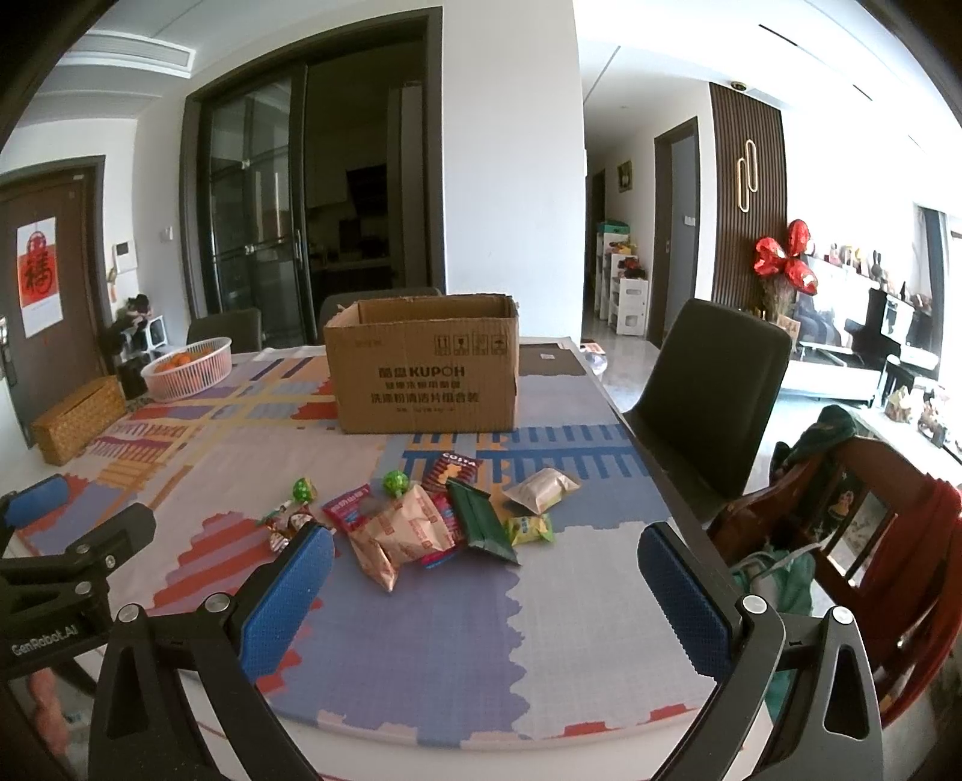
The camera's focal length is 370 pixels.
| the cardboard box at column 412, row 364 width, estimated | 22 cm |
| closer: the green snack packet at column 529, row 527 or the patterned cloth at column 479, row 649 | the patterned cloth |
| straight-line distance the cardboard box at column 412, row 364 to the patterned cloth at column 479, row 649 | 31 cm |
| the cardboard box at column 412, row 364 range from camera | 42 cm |
